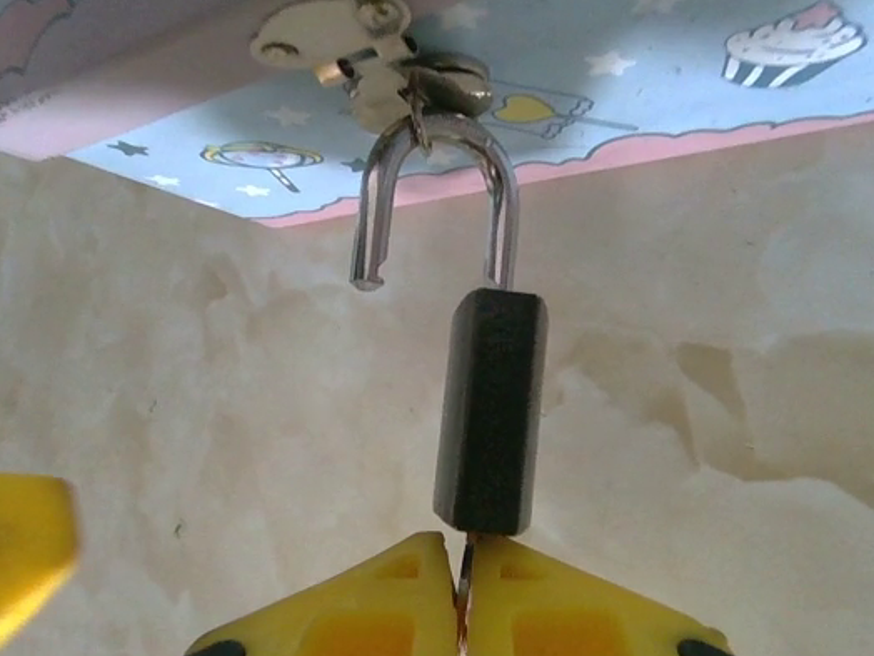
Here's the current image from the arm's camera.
Report the horizontal and vertical correction that brings the gripper in line with the key at (466, 570). Give it in millimeters.
right: 1 mm and up: 7 mm

Sighting down the gripper, is the padlock at (491, 409) within 50 mm of that line?
yep

Ignoring left-right and up-down, how far ahead of the fingers along the gripper's pointing direction is the tin at (754, 50) in millimeters?
27 mm

For alignment with the tin at (754, 50), would you move the gripper left or right?
right

What's the range from the camera to the padlock at (491, 409) in millimeters?
82 mm

